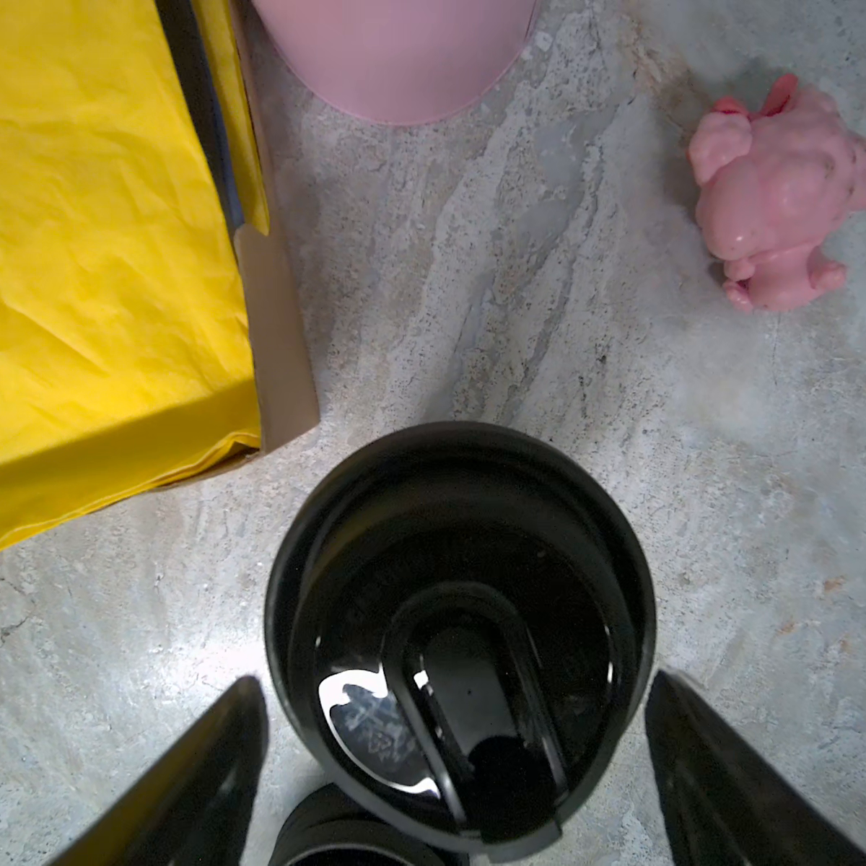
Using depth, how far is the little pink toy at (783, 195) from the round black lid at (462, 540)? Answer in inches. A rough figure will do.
6 inches
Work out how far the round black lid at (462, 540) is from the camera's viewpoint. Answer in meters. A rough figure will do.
0.09 meters
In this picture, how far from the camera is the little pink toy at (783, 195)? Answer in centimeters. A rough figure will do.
15 centimeters
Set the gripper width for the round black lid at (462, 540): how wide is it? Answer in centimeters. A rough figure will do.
8 centimeters
